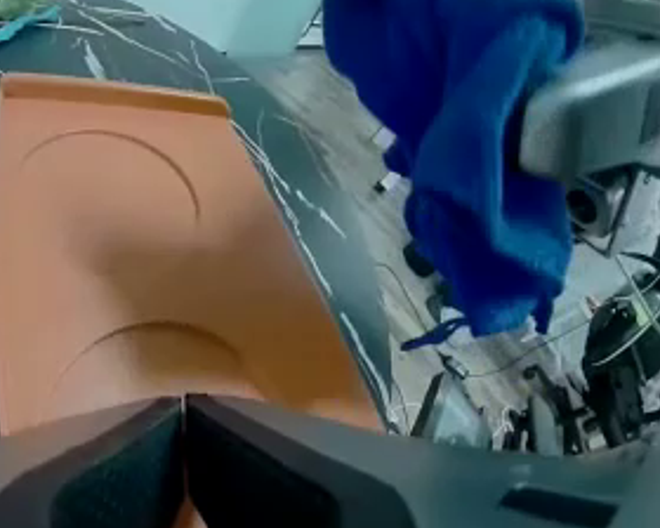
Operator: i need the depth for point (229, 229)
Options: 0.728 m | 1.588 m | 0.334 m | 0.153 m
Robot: 0.153 m
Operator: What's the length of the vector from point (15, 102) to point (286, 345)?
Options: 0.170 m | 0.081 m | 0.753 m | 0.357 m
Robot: 0.170 m
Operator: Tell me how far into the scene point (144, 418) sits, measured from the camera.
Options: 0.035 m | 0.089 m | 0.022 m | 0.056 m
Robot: 0.089 m
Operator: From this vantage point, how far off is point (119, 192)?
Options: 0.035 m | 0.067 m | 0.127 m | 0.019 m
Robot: 0.127 m
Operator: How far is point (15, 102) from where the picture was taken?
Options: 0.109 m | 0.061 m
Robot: 0.109 m
